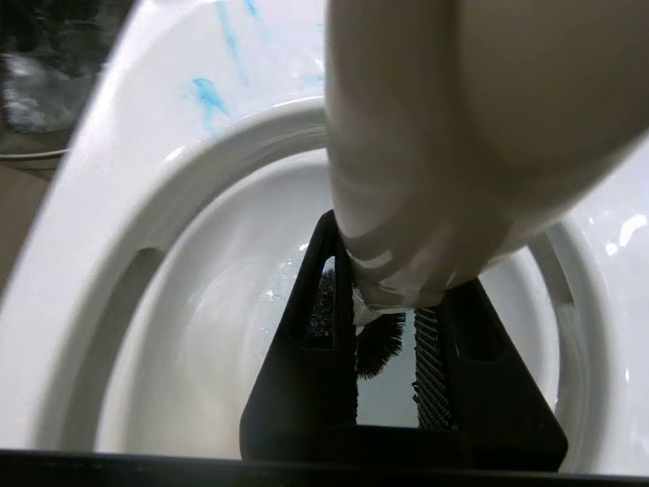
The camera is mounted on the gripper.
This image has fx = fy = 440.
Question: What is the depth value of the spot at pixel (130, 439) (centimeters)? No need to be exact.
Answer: 30 cm.

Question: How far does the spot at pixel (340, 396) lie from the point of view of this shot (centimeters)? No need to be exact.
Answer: 7 cm.

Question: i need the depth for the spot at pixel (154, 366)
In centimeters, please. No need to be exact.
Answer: 32 cm.

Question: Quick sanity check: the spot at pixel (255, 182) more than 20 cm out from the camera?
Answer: Yes.

